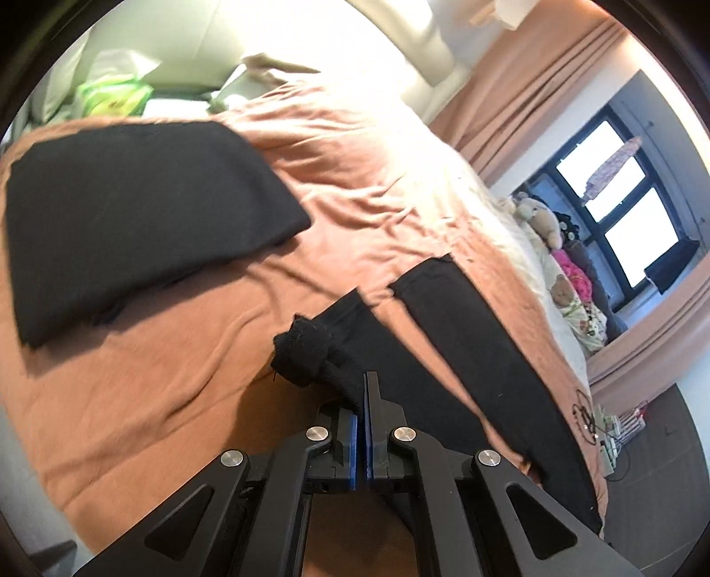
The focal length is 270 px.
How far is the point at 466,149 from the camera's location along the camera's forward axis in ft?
4.037

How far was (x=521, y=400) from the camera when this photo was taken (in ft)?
1.348

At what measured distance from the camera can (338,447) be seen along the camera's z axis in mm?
75

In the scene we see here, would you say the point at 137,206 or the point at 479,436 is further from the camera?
the point at 479,436

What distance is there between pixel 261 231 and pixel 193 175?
9.7 cm

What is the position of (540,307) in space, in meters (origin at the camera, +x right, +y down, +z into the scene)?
(0.656, 0.000, 0.819)

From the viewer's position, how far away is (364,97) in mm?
420

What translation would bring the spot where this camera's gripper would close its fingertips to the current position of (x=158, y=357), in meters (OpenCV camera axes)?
(-0.139, 0.000, 0.021)

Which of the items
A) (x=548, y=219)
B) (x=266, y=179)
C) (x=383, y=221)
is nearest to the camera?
(x=266, y=179)

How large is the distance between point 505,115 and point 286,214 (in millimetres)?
1439

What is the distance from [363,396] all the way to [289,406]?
121 mm

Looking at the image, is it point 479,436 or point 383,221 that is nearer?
point 479,436

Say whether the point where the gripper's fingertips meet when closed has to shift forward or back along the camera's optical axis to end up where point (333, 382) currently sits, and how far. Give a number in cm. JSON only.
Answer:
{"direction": "back", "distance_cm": 3.1}

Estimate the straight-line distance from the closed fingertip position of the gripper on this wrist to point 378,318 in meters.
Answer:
0.184

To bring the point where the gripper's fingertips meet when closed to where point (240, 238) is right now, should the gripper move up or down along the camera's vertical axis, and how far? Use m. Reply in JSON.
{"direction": "up", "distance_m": 0.097}

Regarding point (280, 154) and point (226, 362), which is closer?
point (226, 362)

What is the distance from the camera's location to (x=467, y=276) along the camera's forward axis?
0.552 metres

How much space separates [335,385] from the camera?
0.099 metres

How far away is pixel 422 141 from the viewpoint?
65.0cm

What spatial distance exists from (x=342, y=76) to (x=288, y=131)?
222 mm

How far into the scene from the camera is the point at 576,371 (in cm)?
92.9

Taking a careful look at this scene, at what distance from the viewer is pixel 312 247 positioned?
1.086ft

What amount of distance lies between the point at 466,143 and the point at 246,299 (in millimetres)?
1511

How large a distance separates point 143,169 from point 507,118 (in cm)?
156.0

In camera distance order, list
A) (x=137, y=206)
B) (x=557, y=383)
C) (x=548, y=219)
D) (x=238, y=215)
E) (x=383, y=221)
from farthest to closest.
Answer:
(x=548, y=219)
(x=557, y=383)
(x=383, y=221)
(x=238, y=215)
(x=137, y=206)

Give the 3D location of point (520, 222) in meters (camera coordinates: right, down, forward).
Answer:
(0.933, -0.487, 1.309)

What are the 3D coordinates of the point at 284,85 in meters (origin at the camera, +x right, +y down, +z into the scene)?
(-0.122, -0.370, 0.332)
